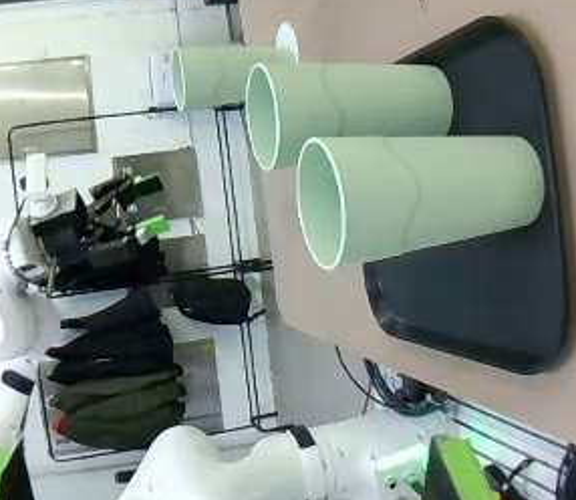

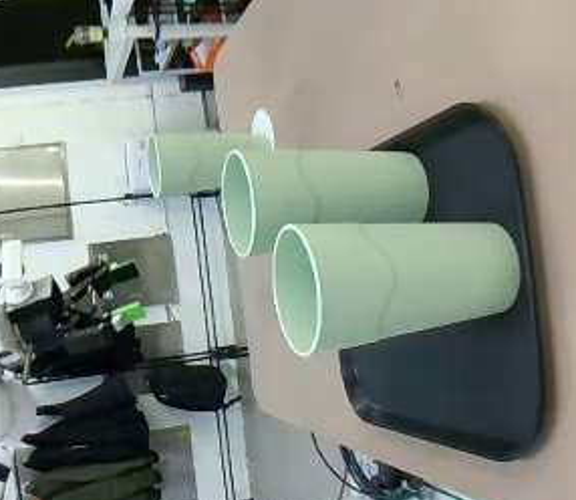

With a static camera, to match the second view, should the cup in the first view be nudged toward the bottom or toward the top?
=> toward the bottom
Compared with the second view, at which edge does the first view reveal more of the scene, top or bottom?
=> bottom
